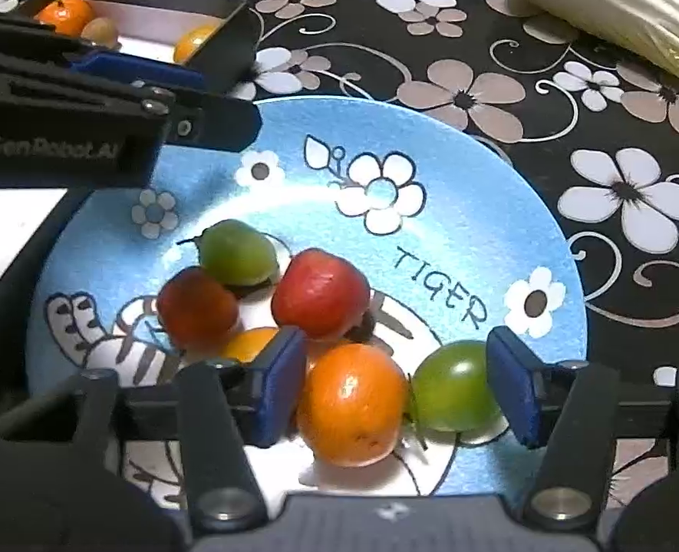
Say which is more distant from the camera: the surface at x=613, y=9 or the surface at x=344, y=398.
surface at x=613, y=9
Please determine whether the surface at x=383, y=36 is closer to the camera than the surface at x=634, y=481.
No
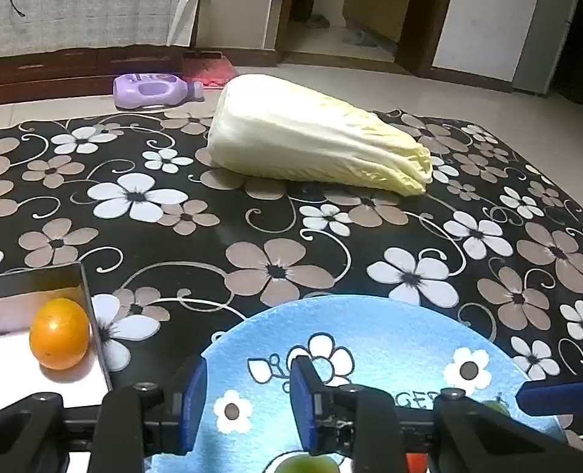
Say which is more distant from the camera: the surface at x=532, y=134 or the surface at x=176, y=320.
surface at x=532, y=134
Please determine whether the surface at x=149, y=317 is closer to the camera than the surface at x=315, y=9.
Yes
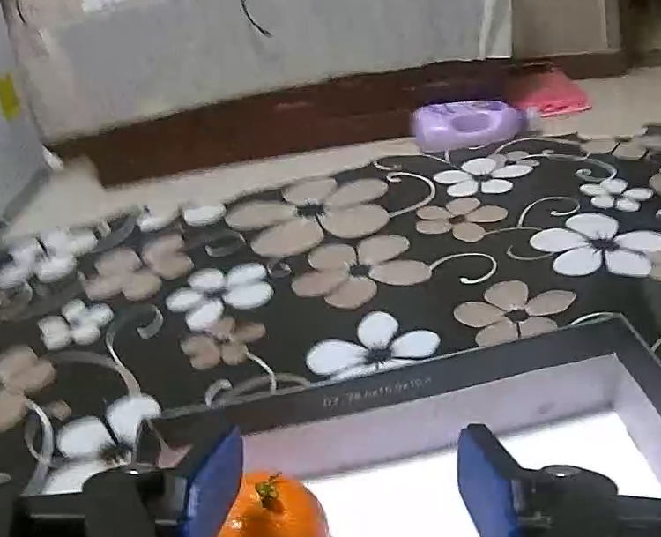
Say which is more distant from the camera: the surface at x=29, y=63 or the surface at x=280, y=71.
surface at x=29, y=63
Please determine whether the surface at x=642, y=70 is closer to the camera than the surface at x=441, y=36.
No
